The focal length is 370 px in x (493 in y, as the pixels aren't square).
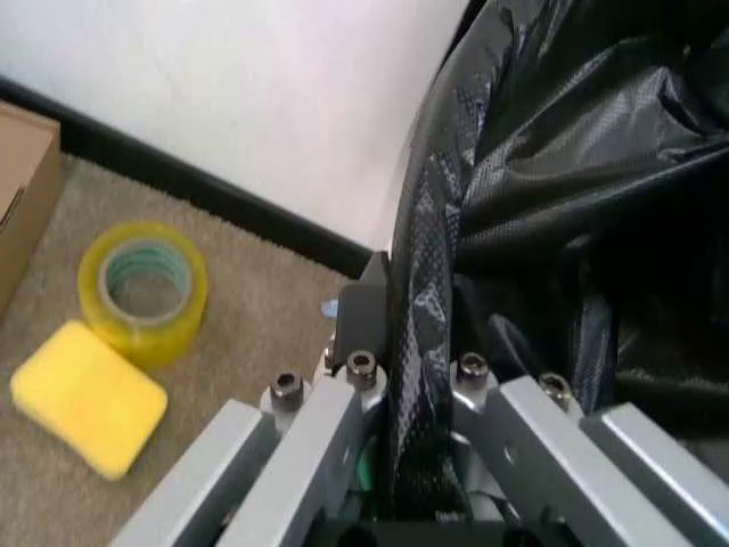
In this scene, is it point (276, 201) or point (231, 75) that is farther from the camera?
point (276, 201)

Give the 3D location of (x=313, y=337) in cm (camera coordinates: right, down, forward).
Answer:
(-6.7, 6.4, 50.3)

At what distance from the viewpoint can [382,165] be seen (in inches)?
18.32

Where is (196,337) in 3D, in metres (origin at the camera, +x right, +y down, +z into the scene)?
(-0.193, 0.054, 0.424)

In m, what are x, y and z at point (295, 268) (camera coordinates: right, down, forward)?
(-0.099, -0.008, 0.540)

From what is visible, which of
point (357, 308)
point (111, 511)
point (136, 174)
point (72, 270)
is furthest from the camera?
point (136, 174)

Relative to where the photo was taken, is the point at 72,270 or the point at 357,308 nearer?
the point at 357,308

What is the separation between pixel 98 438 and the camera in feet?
1.047

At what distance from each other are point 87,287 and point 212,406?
150 mm

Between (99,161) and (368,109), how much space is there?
0.342m

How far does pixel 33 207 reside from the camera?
1.221 feet

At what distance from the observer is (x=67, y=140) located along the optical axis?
44.2 cm

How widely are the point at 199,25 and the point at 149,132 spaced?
13.5 cm

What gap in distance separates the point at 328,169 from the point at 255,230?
0.133 metres

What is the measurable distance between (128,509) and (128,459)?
0.034m

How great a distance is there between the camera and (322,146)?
0.450m

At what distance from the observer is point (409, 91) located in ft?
1.333

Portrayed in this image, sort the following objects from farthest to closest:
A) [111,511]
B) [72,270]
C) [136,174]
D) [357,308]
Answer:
1. [136,174]
2. [72,270]
3. [111,511]
4. [357,308]

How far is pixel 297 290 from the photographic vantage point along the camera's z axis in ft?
1.721

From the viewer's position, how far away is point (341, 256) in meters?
0.554

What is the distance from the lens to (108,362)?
1.129ft

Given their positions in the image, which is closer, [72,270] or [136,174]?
[72,270]

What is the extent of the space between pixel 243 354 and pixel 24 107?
326 millimetres
